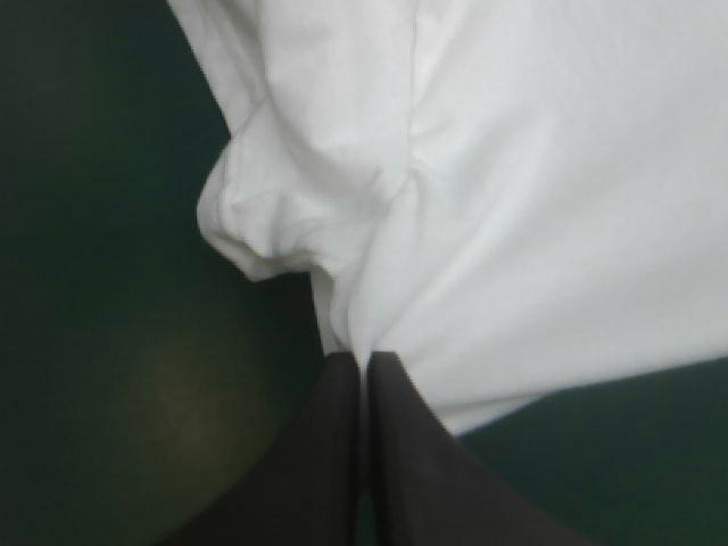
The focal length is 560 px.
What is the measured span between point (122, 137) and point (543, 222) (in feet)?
0.51

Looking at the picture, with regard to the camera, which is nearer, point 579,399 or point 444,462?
point 444,462

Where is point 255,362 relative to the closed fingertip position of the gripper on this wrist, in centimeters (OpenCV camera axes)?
(-4.0, 1.2, 8.8)

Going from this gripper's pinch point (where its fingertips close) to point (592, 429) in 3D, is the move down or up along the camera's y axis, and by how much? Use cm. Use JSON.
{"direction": "down", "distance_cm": 3.4}

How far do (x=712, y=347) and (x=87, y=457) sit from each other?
0.735ft

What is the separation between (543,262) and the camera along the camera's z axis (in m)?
0.18

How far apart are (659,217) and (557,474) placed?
96 millimetres

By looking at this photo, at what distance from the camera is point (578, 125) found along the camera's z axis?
0.19 meters

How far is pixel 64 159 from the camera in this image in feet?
0.70

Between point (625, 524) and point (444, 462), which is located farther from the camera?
point (625, 524)

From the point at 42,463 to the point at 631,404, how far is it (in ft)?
0.71

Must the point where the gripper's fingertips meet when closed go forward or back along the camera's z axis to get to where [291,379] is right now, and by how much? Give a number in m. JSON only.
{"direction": "forward", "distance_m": 0.087}

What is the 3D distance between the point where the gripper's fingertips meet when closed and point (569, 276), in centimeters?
9.2

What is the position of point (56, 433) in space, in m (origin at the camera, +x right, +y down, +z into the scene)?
(-0.113, 0.071, 0.213)

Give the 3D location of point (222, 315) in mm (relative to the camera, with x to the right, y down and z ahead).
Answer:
(-51, 26, 209)

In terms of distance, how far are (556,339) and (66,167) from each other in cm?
18.5

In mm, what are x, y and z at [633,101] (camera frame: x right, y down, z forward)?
(93, -49, 193)

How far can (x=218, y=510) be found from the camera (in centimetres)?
6.5

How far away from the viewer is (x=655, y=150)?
0.628ft

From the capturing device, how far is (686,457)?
19.9 cm

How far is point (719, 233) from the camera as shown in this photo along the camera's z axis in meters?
0.19

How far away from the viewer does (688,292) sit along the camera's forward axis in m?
0.19

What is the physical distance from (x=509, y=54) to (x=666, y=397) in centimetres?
13.1

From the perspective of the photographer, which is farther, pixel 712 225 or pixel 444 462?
pixel 712 225

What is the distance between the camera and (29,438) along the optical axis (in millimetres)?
213
